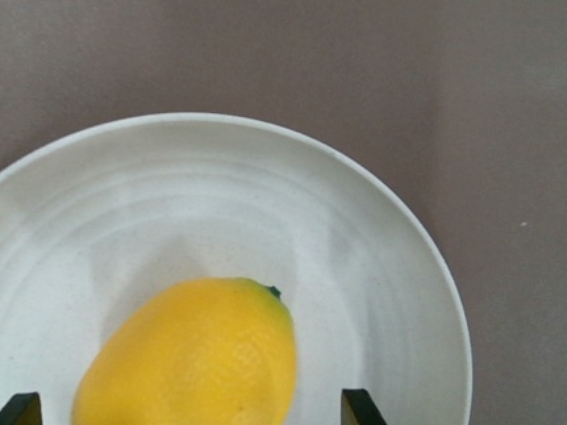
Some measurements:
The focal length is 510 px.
Q1. On which side should I place a label so it stays clear of the plate at (133, 205), right or left?
A1. Right.

Q2. Which way must the camera pan, left or right, for the lemon at (183, 401) to arrive at the middle of the frame?
A2. Left.

